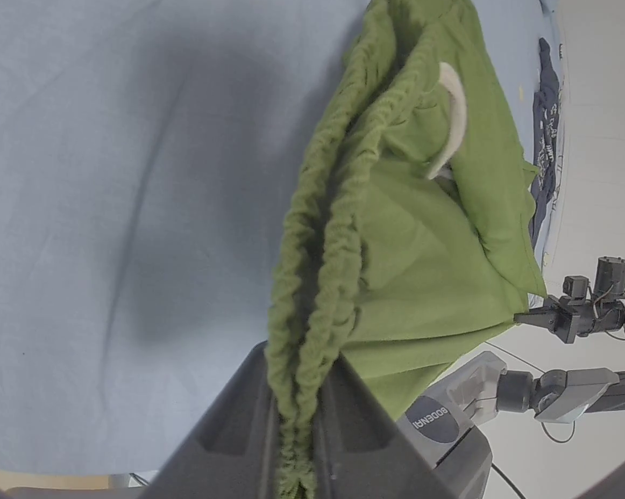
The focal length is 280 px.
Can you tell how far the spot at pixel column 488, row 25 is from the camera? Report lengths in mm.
252 mm from the camera.

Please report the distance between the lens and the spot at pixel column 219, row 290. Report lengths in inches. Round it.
Looks like 5 in.

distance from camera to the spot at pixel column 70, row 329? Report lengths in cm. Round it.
Close to 9 cm.

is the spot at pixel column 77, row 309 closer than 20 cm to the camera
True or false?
True.

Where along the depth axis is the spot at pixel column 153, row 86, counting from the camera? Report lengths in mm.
Somewhere near 84 mm.

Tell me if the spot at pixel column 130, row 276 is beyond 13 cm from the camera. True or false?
False.

